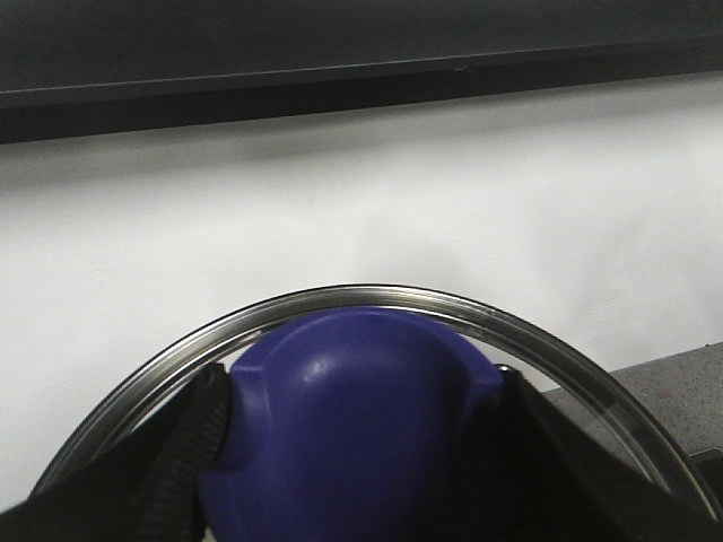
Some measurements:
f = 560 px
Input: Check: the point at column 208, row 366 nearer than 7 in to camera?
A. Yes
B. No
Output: A. Yes
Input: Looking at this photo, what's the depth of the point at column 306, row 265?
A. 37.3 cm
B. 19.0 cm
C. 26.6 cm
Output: A. 37.3 cm
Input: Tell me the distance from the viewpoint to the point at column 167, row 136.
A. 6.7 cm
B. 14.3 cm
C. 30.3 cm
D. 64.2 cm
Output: C. 30.3 cm
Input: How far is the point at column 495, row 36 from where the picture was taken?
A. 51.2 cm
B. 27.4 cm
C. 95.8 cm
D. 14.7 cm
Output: B. 27.4 cm
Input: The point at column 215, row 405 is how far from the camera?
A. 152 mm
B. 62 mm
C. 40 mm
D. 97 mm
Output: D. 97 mm
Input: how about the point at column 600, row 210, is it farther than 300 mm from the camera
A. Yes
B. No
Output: A. Yes
